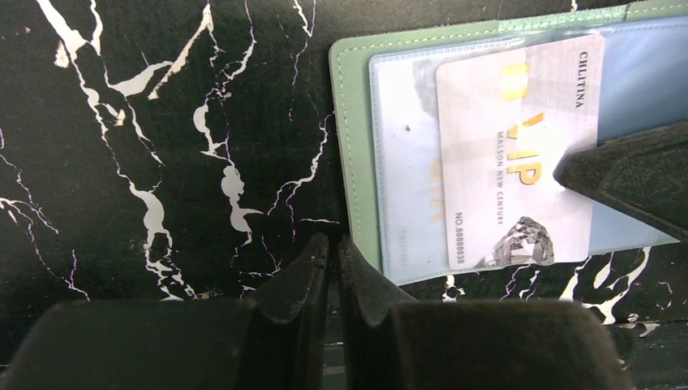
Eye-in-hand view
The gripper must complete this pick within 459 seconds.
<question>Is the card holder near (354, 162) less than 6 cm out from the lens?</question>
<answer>No</answer>
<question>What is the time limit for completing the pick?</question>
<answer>The time limit is 459 seconds.</answer>
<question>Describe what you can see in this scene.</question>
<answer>A pale green and light blue holder with stitched edges lies on a black surface with white, vein-like markings. A whitish card with gold lettering rests on it, and a dark tapered object reaches over the card from the right. Black gripper parts fill the bottom of the view.</answer>
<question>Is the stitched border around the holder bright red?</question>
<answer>No, it's pale green.</answer>
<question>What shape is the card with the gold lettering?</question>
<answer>It is a rectangle with rounded corners.</answer>
